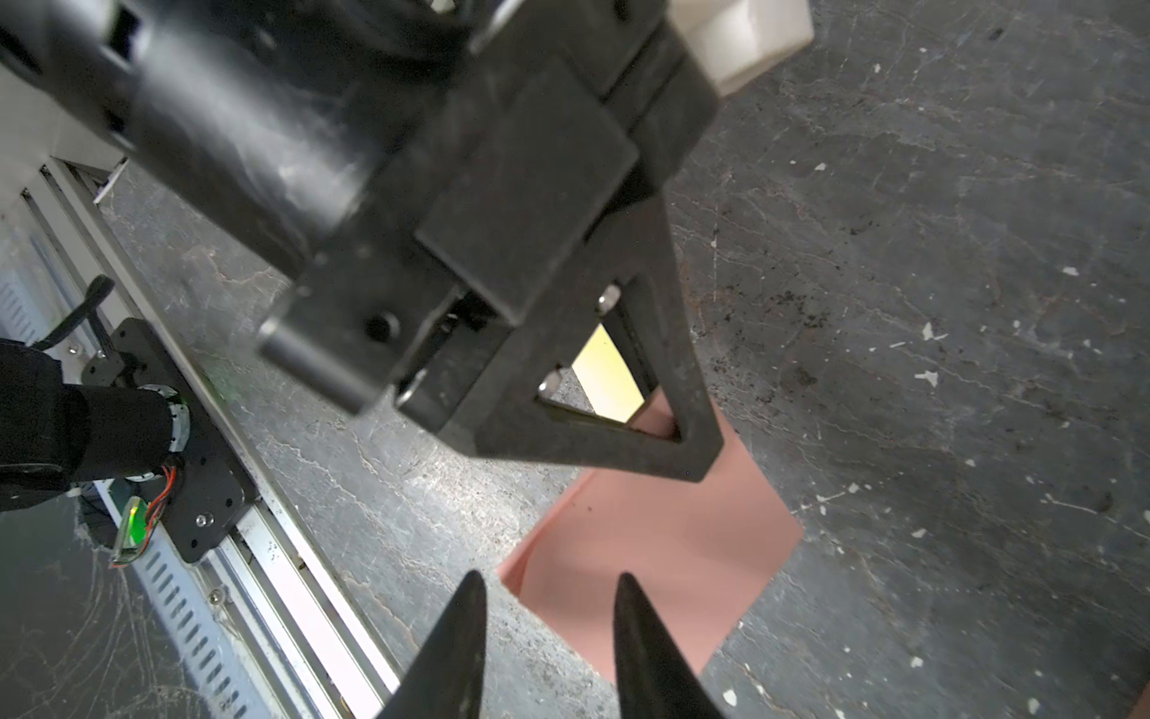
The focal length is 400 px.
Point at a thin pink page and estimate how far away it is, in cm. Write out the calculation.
Position in the image: (704, 540)
Edges: (574, 648), (747, 451)
Size in the image = sqrt((747 - 574)^2 + (648 - 451)^2) = 262 px
Physical size: about 7.4 cm
Depth = focal length * physical size / size in the image = 400 * 7.4 / 262 = 11.3 cm
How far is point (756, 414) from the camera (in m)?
0.244
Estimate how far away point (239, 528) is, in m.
0.305
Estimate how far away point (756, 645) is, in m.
0.230
